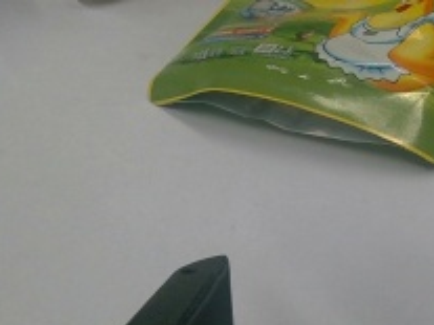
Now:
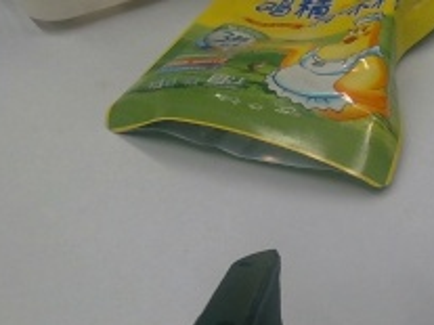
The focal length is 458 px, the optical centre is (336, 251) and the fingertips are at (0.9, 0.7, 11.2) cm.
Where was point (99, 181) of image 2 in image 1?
[143, 154]
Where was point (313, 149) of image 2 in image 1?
[365, 122]
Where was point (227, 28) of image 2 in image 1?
out of view
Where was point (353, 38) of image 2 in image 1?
[406, 6]
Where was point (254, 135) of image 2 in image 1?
[302, 106]
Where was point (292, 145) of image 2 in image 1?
[343, 118]
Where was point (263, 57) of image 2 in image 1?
[311, 26]
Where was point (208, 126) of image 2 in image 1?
[255, 97]
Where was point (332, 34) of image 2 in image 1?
[381, 3]
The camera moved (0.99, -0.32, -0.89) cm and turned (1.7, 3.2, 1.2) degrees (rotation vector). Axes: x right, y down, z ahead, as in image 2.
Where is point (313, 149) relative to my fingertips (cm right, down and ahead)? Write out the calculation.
Match in image 1: (365, 122)
Lens distortion: small
Corrected for the turn = (365, 122) rotated by (-1.7, -3.2, -1.2) degrees = (337, 136)
Shift in x = 337 − 313 = 24 px
Pixels from centre = 337 − 336 = 1 px
Depth = (focal length × move right − pixels from centre × move ahead) ÷ shift = (458 × 0.99 − 1 × (-0.89)) ÷ 24 = (453.42 − (-0.89)) ÷ 24 = 454.31 ÷ 24 = 18.9 cm
Right of the camera = (x − centre x) × depth ÷ focal length = (313 − 336) × 18.9 ÷ 458 = -0.9 cm
Down from the camera = (y − centre y) × depth ÷ focal length = (149 − 251) × 18.9 ÷ 458 = -4.2 cm
From the fingertips = (right, down, depth) − fingertips = (-0.9, -4.2, 18.9) − (0.9, 0.7, 11.2) = (-1.8, -4.9, 7.7) cm
Between the fingers? no
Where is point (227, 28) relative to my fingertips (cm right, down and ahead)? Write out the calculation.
Match in image 1: out of view, so can't triangulate
Depth ≈ 25.6 cm
Right of the camera ≈ -6.2 cm
Down from the camera ≈ -12.6 cm
From the fingertips = (right, down, depth) − fingertips = (-6.2, -12.6, 25.6) − (0.9, 0.7, 11.2) = (-7.1, -13.3, 14.4) cm
Between the fingers? no
